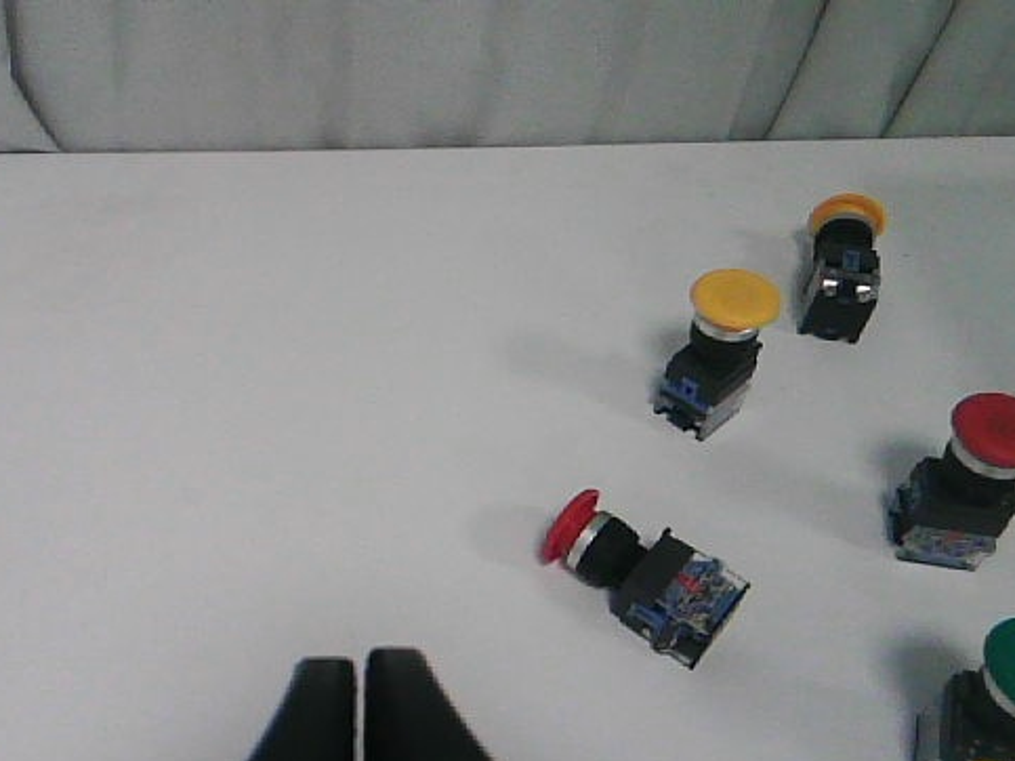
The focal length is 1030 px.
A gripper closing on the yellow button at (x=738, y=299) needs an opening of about 4 centimetres.
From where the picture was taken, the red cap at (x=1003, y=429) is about 41 centimetres away.
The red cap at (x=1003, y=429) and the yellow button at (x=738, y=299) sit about 12 centimetres from each other.
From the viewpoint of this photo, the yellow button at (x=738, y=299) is 46 centimetres away.
